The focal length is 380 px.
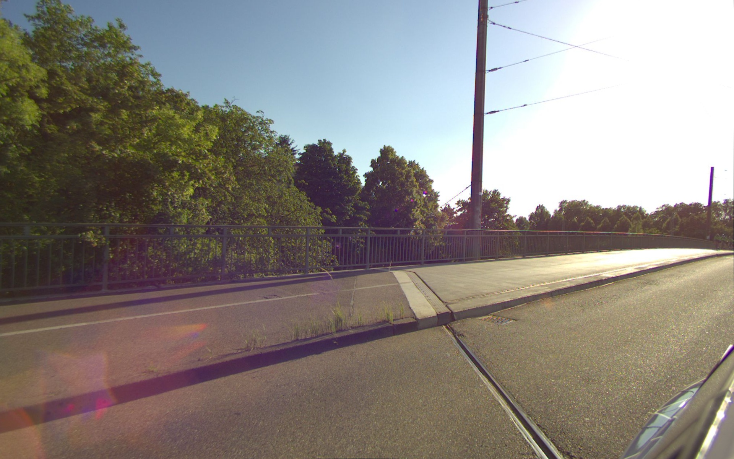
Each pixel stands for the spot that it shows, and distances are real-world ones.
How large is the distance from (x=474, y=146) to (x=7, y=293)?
14.6m

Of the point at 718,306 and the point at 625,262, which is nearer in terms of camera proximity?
the point at 718,306

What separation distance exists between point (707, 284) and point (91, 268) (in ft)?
50.4

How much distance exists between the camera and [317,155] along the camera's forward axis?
37401 mm

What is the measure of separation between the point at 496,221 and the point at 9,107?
49712 mm

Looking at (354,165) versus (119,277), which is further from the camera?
(354,165)

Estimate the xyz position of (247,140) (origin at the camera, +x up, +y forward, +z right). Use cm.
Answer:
(303, 1414, -429)

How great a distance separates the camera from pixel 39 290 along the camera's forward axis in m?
6.73

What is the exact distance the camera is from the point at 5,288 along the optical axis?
21.0 ft

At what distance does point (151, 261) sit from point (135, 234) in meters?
0.90

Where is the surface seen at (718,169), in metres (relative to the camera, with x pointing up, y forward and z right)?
(7.40, 52.80, 49.52)

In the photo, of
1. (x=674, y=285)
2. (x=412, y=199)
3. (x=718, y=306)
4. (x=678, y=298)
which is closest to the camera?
(x=718, y=306)

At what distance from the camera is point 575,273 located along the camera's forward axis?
1155cm

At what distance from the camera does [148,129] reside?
7798 millimetres

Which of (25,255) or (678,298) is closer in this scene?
(25,255)

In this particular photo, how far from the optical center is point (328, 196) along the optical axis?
38266 mm

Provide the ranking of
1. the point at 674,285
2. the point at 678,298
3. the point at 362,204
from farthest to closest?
the point at 362,204 → the point at 674,285 → the point at 678,298

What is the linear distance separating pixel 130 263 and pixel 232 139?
8271mm

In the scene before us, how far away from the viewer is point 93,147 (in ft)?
22.8

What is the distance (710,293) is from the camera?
933 cm

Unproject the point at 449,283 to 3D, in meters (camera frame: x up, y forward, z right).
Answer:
(-1.31, 8.81, 2.02)

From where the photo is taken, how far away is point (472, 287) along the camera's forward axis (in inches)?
333

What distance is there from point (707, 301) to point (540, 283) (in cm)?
332
